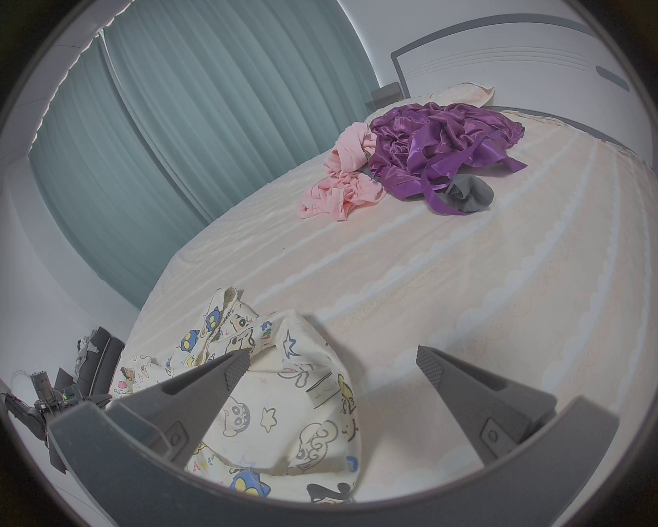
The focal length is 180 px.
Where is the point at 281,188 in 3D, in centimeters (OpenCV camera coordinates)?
(-18.7, -30.2, 67.1)

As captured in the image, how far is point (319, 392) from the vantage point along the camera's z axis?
119 mm

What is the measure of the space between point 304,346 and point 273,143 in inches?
55.79

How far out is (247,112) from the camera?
3.063 ft

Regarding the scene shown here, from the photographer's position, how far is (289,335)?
0.455ft

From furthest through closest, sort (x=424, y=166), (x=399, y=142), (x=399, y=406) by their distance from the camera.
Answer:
1. (x=399, y=142)
2. (x=424, y=166)
3. (x=399, y=406)

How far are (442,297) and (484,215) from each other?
0.420 feet

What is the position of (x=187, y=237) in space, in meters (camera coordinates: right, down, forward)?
(-1.241, -0.225, 1.299)

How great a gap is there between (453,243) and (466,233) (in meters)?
0.02

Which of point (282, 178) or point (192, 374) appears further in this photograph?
point (282, 178)

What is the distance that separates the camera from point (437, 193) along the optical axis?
0.698ft

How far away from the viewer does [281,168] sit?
1235 millimetres

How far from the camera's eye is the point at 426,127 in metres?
0.21

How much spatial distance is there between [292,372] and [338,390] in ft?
0.15

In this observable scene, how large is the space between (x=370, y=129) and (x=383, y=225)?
234mm

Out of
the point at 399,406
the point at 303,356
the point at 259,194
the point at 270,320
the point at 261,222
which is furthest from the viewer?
the point at 259,194

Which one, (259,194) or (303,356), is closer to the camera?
(303,356)

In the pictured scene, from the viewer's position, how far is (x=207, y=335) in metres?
0.22

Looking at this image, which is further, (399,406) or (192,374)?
(399,406)

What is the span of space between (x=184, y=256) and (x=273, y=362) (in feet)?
2.99

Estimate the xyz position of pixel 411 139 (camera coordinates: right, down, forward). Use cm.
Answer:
(12.7, -19.0, 22.3)

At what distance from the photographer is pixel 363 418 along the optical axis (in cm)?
10.0

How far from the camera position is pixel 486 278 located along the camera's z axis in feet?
0.41
